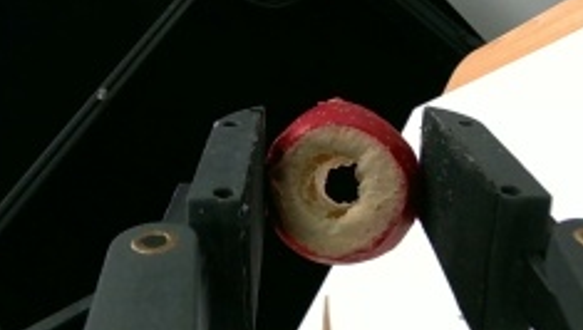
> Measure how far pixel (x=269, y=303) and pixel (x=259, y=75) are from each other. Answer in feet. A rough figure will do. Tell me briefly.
The distance is about 2 feet.
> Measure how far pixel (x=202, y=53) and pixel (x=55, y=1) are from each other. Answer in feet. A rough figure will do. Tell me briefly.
The distance is about 1 foot.
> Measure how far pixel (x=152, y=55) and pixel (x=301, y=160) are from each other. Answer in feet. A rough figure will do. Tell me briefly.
The distance is about 4 feet.
